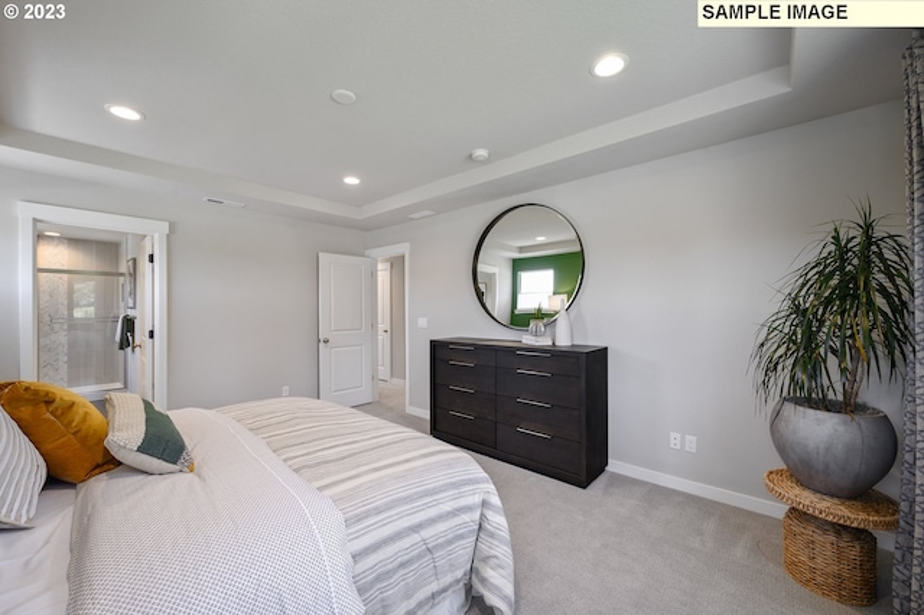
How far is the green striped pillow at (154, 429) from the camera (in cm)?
131.2
